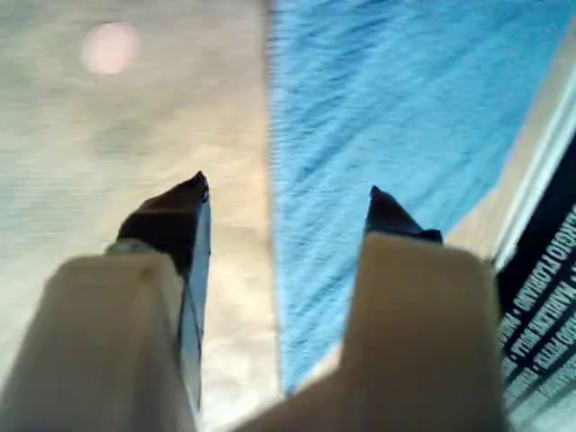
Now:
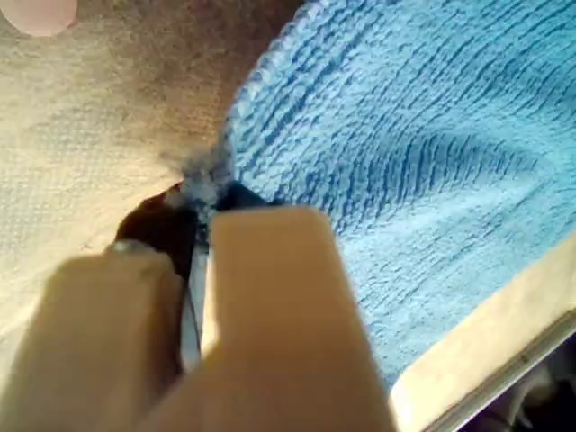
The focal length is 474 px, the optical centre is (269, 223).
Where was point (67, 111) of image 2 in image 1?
[110, 127]
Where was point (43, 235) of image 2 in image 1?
[75, 232]
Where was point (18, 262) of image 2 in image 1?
[53, 256]
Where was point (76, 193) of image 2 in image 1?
[105, 195]
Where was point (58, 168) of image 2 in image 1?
[96, 174]
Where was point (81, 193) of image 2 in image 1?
[108, 195]
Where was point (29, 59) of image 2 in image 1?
[92, 88]
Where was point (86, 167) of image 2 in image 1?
[116, 173]
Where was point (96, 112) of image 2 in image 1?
[129, 129]
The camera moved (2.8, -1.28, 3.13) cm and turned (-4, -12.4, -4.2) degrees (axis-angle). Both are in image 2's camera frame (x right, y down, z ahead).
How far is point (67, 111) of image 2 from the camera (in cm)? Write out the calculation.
In image 1: (110, 127)
Lens distortion: small
Without the rotation = (110, 127) rotated by (4, 12.4, 4.2) degrees = (225, 90)
Disparity in x = 225 − 67 = 158 px
Pixels from centre = 225 − 269 = -44 px
Depth = (focal length × move right − pixels from centre × move ahead) / disparity = (474 × 2.8 − (-44) × 3.13) / 158 = (1327.2 − (-137.72)) / 158 = 1464.92 / 158 = 9.3 cm
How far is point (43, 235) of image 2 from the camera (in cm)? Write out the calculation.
In image 1: (75, 232)
Lens distortion: small
Without the rotation = (75, 232) rotated by (4, 12.4, 4.2) degrees = (187, 189)
Disparity in x = 187 − 43 = 144 px
Pixels from centre = 187 − 269 = -82 px
Depth = (focal length × move right − pixels from centre × move ahead) / disparity = (474 × 2.8 − (-82) × 3.13) / 144 = (1327.2 − (-256.66)) / 144 = 1583.86 / 144 = 11.0 cm
